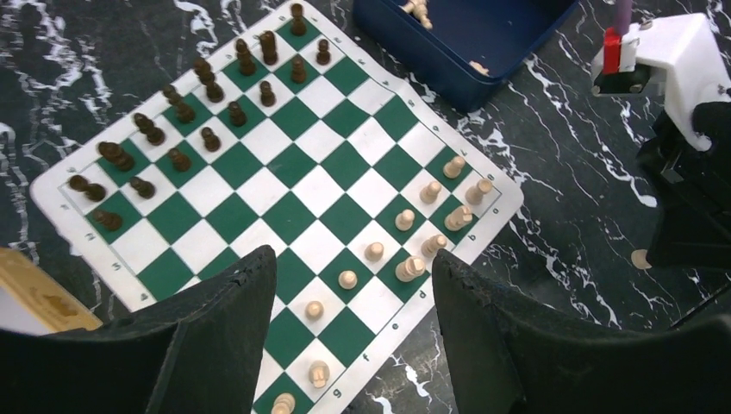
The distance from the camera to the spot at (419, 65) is 0.39 meters.
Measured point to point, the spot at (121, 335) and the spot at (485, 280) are 0.09 meters apart.
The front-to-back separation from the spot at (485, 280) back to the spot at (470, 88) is 0.25 meters.
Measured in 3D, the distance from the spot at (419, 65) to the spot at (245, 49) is 0.18 meters.
